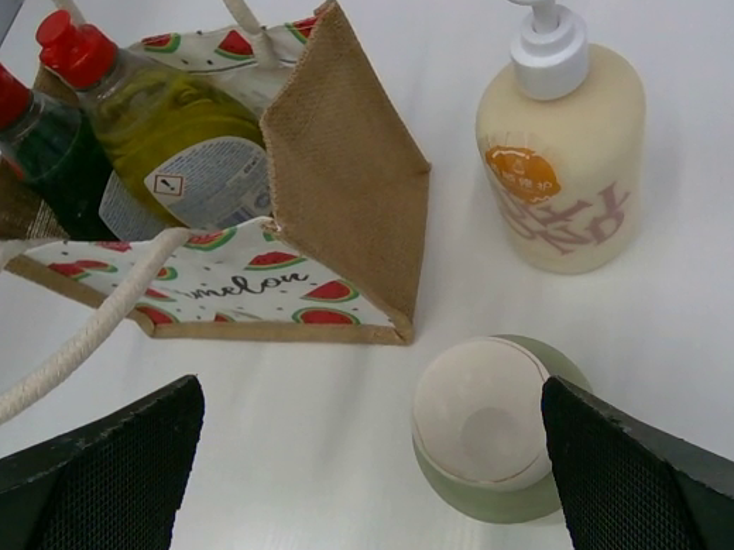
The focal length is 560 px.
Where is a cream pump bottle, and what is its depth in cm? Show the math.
Location: (561, 113)
Edges: (477, 119), (644, 119)
Apparent span = 644 − 477 = 167 px
Actual span ≈ 7.2 cm
Depth = focal length × actual span / apparent span = 560 × 7.2 / 167 = 24.1 cm
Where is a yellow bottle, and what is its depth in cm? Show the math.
Location: (184, 147)
Edges: (119, 175), (183, 72)
Apparent span = √((183 − 119)² + (175 − 72)²) = 121 px
Actual span ≈ 7.1 cm
Depth = focal length × actual span / apparent span = 560 × 7.1 / 121 = 32.9 cm
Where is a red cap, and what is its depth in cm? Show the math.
Location: (78, 52)
Edges: (55, 71), (92, 25)
Apparent span = √((92 − 55)² + (71 − 25)²) = 59 px
Actual span ≈ 2.8 cm
Depth = focal length × actual span / apparent span = 560 × 2.8 / 59 = 26.6 cm
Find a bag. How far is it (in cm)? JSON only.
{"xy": [370, 240], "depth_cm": 32.8}
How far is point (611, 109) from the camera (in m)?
0.230
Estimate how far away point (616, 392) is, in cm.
30.4
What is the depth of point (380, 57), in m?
0.460
